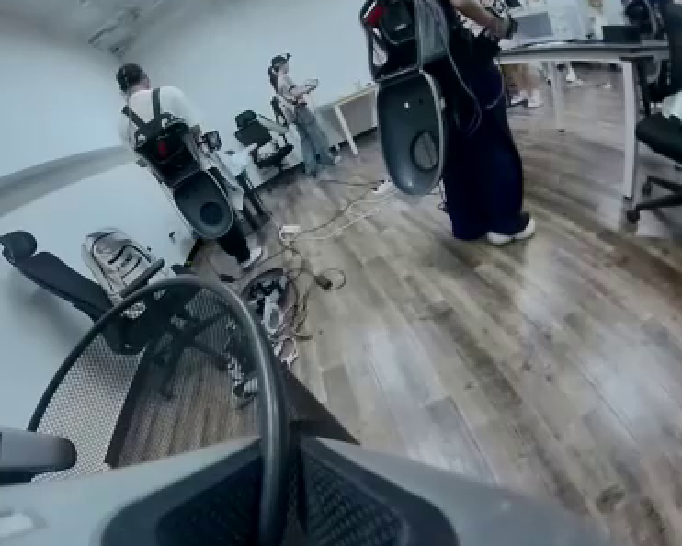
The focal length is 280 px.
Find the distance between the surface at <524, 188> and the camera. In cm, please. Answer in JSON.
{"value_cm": 166.7}

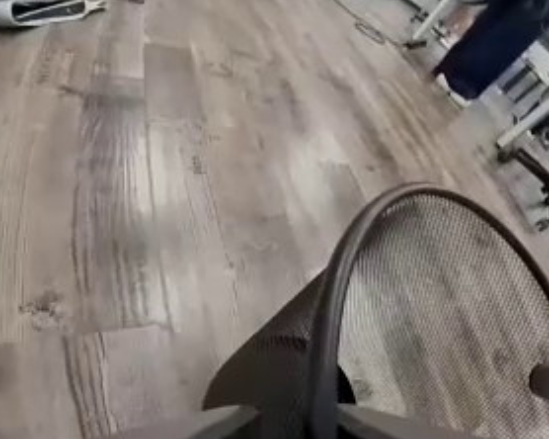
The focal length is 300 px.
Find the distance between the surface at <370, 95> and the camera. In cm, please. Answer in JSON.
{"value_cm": 92.3}

